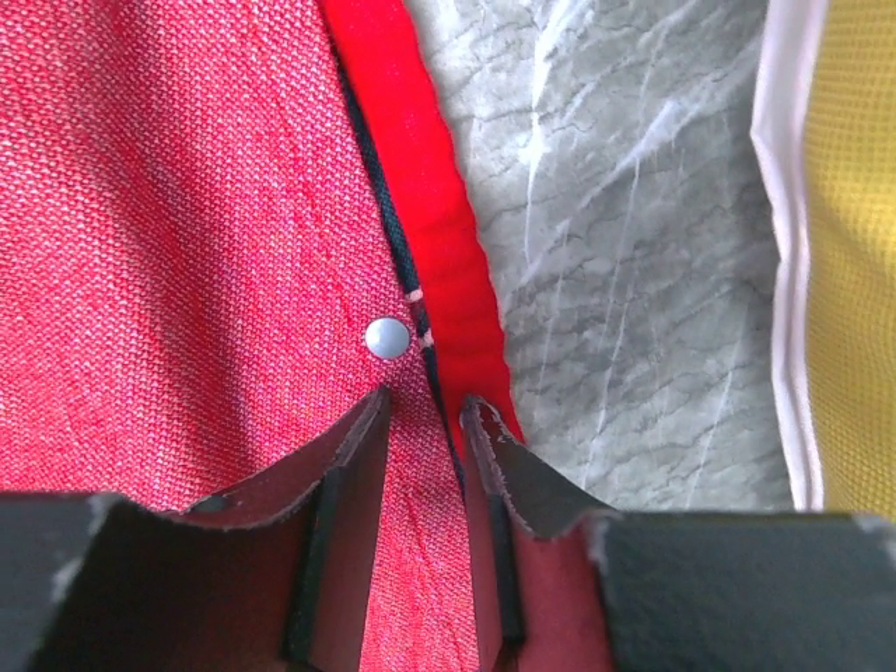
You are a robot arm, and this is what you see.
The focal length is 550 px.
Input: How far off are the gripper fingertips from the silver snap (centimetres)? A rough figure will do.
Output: 2 cm away.
